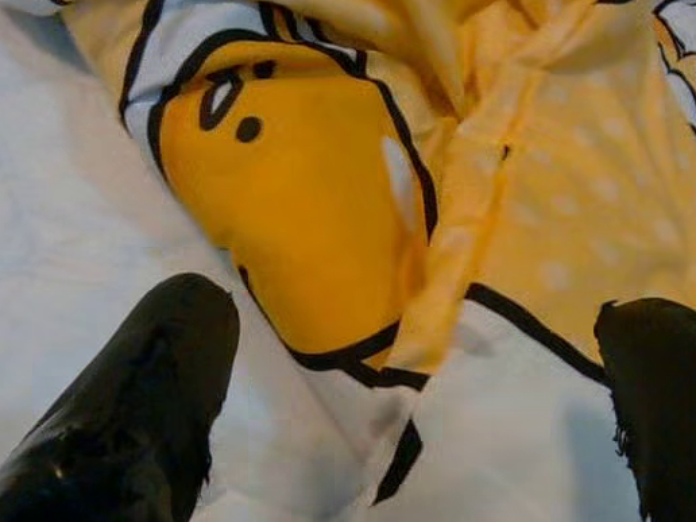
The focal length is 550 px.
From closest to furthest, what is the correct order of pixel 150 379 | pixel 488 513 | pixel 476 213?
pixel 150 379
pixel 488 513
pixel 476 213

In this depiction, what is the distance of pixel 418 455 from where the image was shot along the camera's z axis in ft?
0.491

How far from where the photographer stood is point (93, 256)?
21.5 centimetres

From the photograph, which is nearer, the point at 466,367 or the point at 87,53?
the point at 466,367

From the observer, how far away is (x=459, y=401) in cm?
15.3

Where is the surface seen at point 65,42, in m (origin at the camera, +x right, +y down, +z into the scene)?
(-0.137, -0.106, 0.273)

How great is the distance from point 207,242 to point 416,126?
0.102 meters

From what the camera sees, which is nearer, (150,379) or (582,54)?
(150,379)

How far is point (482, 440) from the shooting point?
150mm

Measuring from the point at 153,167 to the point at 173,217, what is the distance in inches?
0.87

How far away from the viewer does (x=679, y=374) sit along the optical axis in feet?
0.253

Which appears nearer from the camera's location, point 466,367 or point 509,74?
point 466,367

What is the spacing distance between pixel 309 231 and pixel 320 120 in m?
0.049

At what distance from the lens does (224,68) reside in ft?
0.694

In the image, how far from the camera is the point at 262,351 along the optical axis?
0.202 meters

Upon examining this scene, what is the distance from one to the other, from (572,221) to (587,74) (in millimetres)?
86

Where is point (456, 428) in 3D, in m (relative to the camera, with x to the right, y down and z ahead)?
(0.030, 0.047, 0.151)

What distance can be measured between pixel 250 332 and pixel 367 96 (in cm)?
10.9

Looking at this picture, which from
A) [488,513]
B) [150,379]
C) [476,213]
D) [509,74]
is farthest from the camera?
[509,74]

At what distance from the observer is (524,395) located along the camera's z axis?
155 mm

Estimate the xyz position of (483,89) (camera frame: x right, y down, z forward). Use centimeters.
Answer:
(6.0, -7.6, 23.9)

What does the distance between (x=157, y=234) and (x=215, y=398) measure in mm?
146

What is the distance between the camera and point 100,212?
8.89 inches
